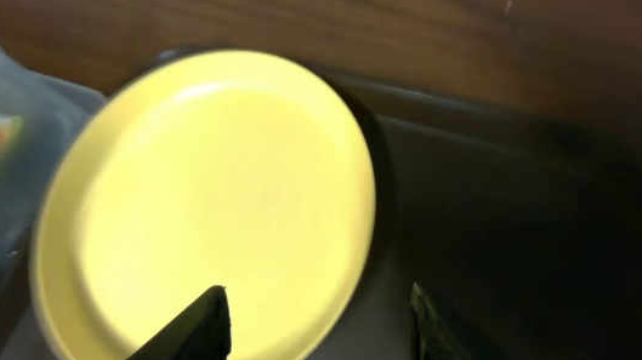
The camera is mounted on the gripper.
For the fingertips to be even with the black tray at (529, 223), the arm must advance 8.0 cm.
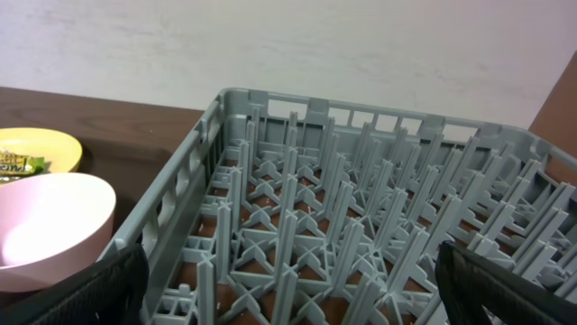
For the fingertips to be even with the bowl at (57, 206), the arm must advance 17.4 cm.
